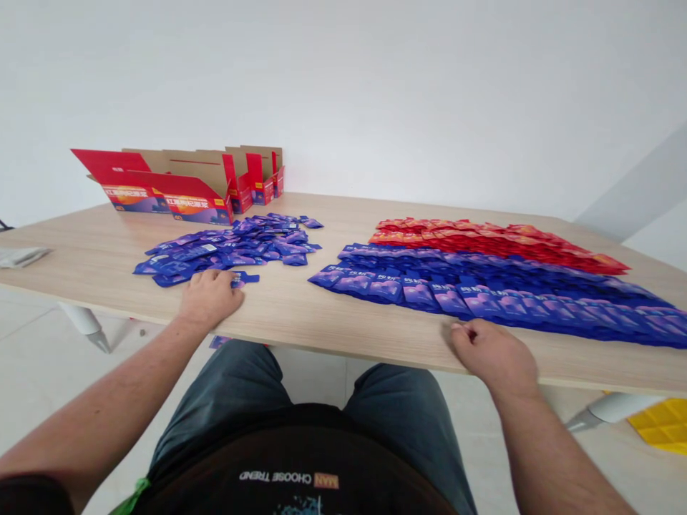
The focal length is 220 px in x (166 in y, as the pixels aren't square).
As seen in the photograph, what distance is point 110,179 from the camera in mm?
644

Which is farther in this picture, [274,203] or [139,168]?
[274,203]

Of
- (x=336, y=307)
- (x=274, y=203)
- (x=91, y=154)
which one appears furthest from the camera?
(x=274, y=203)

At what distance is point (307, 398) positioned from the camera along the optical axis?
886mm

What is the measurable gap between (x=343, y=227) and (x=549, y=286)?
57.2cm

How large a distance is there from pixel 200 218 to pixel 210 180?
0.245 meters

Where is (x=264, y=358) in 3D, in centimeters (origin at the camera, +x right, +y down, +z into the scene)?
(-20.3, 34.2, 54.1)

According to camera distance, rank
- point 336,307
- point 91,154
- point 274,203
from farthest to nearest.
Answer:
point 274,203 → point 91,154 → point 336,307

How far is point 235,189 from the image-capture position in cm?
77.0

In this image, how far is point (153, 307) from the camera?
0.388 metres

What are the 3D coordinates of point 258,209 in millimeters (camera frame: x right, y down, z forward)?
(-415, -313, 1036)

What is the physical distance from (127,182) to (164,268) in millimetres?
533

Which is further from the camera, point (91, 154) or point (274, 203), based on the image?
point (274, 203)

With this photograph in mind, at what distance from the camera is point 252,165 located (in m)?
0.833

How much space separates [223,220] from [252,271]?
0.337 m

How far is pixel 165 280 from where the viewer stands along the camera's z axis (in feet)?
1.384

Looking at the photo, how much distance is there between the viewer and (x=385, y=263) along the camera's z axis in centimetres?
60.0

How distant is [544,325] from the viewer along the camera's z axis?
466mm

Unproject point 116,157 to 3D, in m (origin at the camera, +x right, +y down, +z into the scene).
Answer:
(-0.705, -0.417, 0.597)

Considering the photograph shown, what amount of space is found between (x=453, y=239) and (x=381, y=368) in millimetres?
509

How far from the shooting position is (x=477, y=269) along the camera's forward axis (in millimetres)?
584

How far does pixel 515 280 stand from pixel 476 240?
169 mm
